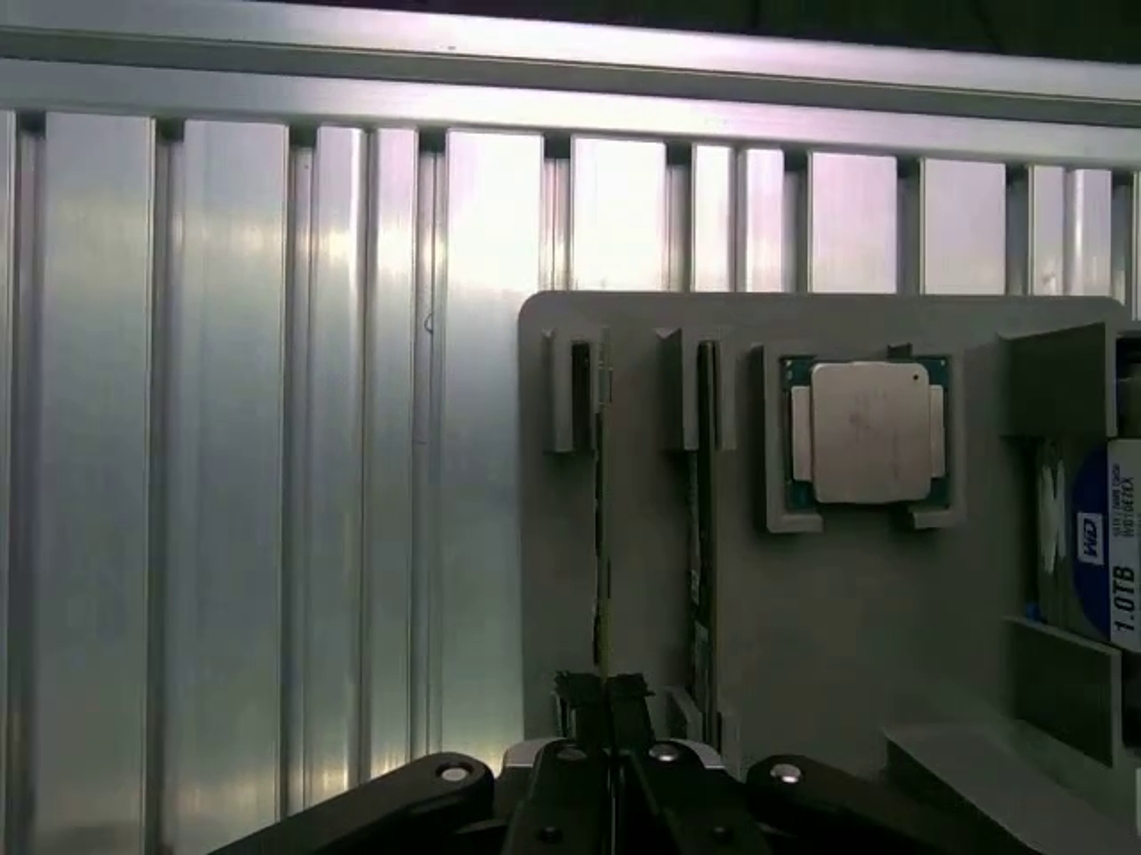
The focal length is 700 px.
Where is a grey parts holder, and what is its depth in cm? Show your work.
Pixel: (858, 624)
Edge pixels: (523, 528), (1033, 536)
Size in the image = sqrt((1033 - 523)^2 + (536 - 528)^2) = 510 px
True size: about 16.9 cm
Distance from the camera = focal length * true size / size in the image = 700 * 16.9 / 510 = 23.2 cm
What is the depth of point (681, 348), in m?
0.20
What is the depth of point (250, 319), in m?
0.22
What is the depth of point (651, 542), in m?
0.22
